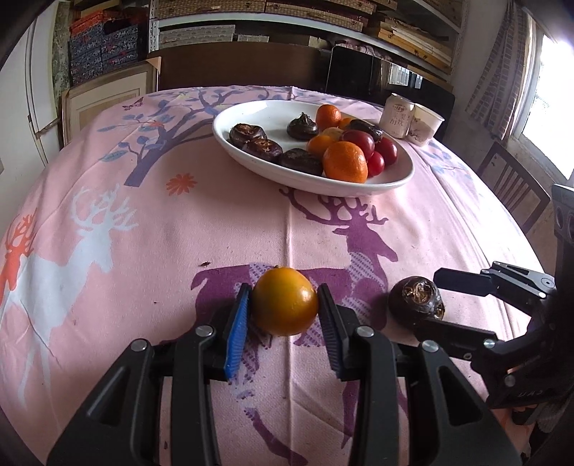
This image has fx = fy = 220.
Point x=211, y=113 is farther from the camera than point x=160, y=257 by 18.7 cm.
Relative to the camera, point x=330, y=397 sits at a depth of 9.9 cm.
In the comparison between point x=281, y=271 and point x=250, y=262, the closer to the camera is point x=281, y=271.
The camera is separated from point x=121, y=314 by 10.9 cm.
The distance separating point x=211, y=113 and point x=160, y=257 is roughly 29.9 cm.
